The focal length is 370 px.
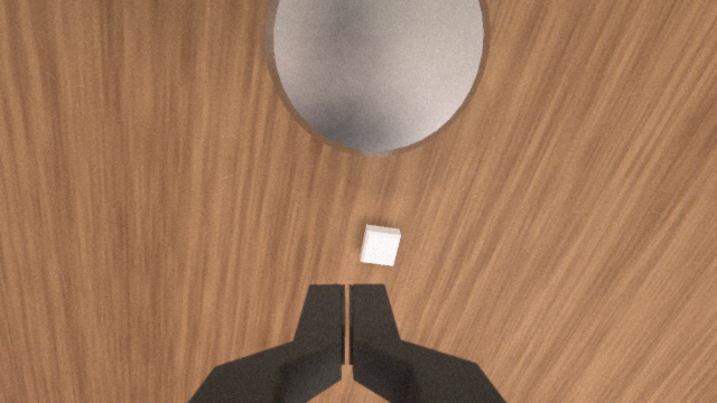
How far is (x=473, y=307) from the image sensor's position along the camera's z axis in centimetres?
23.6

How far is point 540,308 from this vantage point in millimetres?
239

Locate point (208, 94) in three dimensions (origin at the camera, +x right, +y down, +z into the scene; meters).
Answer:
(-0.070, -0.050, 0.176)

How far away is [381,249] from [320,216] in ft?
0.123

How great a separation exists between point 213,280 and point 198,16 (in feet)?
0.463

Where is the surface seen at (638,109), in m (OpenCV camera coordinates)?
(0.139, -0.046, 0.186)

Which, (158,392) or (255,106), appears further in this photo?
(158,392)

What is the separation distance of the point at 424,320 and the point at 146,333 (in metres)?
0.177

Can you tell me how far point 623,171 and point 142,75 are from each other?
0.808 ft

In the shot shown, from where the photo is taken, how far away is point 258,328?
0.238 m

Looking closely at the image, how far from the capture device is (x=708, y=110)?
187 millimetres

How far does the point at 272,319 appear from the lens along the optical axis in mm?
235

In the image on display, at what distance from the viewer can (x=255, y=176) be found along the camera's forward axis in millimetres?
194

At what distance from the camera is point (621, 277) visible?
23.0 cm

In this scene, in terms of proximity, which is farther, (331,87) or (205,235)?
(205,235)

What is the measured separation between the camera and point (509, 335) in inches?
9.75

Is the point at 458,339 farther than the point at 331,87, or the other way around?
the point at 458,339
